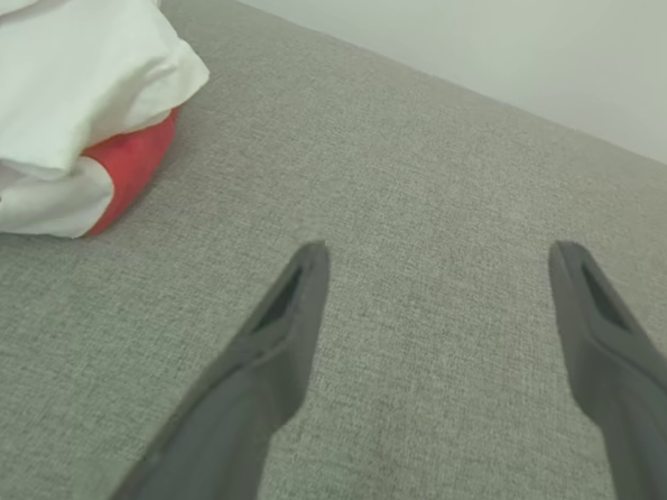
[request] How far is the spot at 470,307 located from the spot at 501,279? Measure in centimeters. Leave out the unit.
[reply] 2.7
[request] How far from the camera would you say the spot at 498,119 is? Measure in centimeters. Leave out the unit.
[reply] 39.5
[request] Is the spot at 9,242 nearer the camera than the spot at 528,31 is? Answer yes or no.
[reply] yes
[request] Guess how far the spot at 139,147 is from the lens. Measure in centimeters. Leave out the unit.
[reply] 22.8
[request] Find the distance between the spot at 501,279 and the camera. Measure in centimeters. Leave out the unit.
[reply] 24.8
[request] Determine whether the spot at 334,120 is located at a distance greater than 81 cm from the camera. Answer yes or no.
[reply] no
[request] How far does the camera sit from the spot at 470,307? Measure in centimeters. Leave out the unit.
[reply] 23.3
